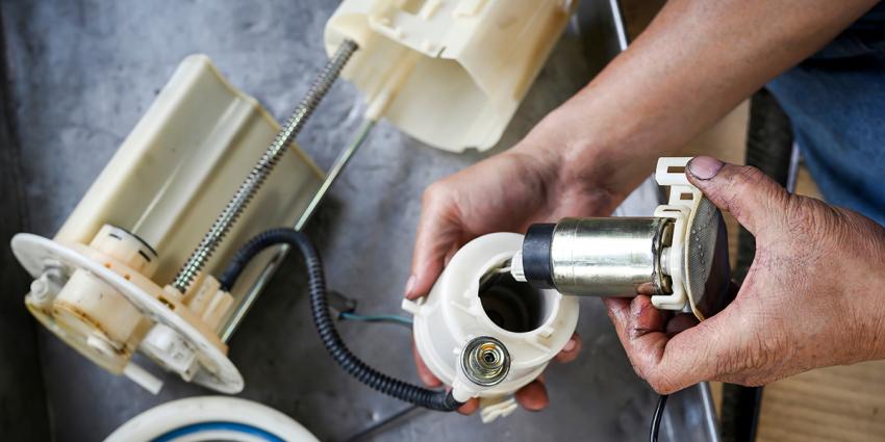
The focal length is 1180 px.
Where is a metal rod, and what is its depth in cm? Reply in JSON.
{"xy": [263, 166], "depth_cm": 69.7}
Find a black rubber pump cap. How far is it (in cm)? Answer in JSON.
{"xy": [538, 255], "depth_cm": 54.8}
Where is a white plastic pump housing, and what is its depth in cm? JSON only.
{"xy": [161, 233], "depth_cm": 68.4}
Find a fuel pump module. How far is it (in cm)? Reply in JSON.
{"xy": [637, 252], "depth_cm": 52.8}
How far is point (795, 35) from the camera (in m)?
0.659
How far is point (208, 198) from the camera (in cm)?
71.1
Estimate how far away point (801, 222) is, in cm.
53.1
